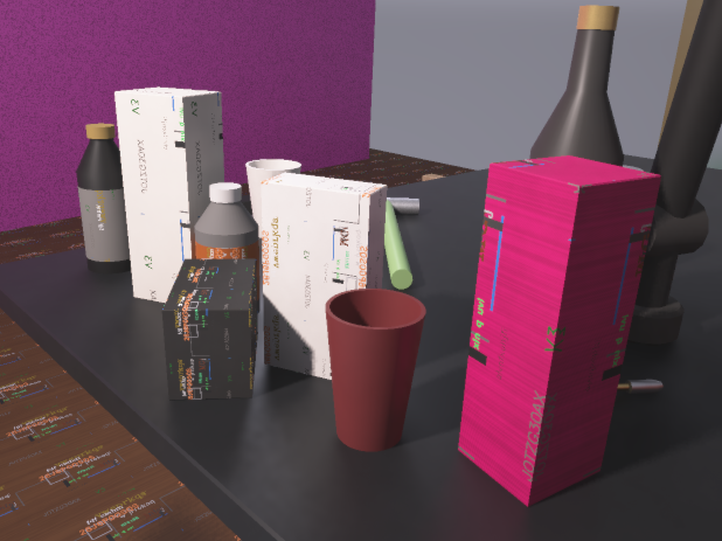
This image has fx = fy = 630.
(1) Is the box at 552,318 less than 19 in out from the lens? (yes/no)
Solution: Yes.
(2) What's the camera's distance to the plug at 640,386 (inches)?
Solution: Around 20.7 in.
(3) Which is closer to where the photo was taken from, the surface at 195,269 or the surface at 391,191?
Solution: The surface at 195,269.
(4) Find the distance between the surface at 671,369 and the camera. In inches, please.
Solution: Around 22.5 in.
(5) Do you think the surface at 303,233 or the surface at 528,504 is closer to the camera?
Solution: The surface at 528,504.
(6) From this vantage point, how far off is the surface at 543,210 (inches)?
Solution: Around 13.6 in.
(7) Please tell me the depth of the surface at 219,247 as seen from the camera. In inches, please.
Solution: Around 23.6 in.
